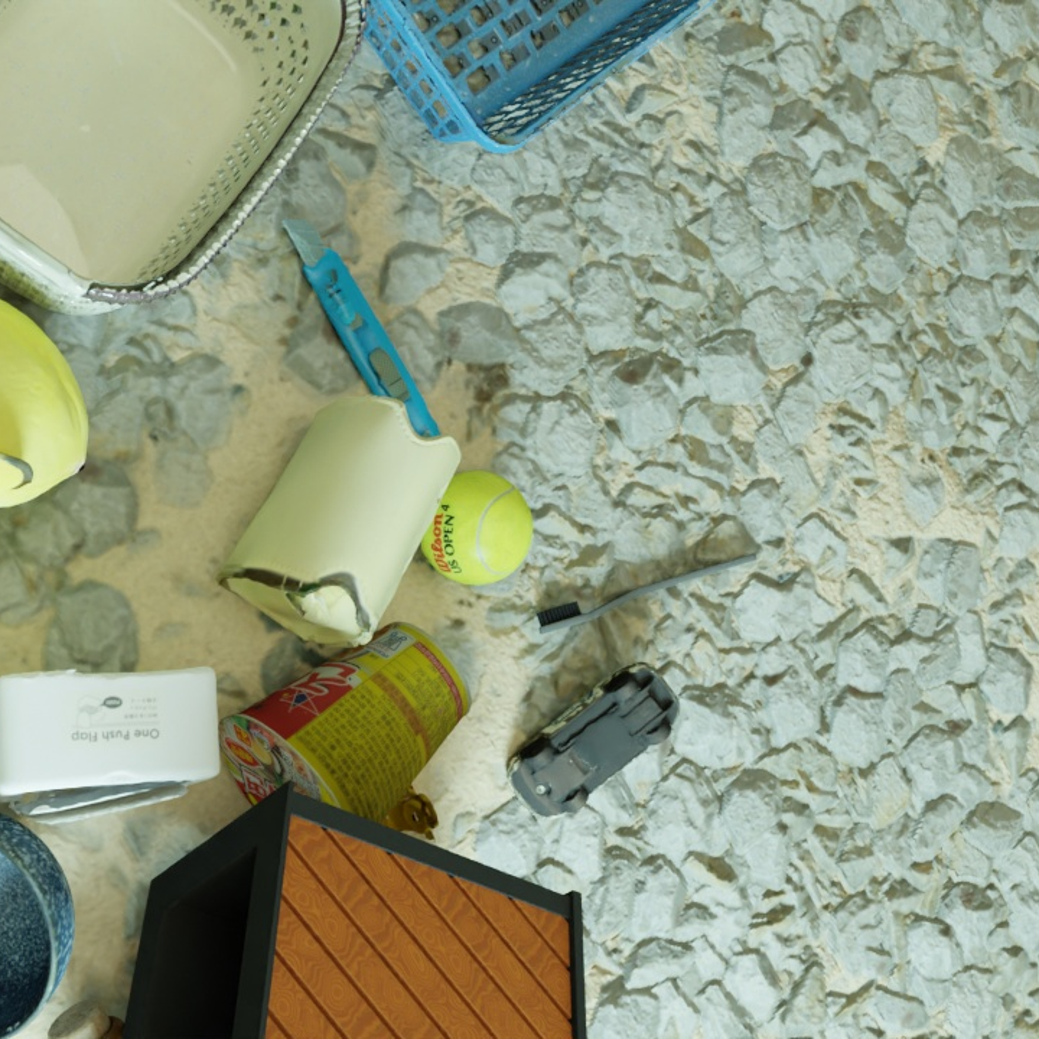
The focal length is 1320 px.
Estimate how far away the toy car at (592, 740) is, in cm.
79.0
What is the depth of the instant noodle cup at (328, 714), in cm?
70.9
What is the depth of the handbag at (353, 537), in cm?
70.1
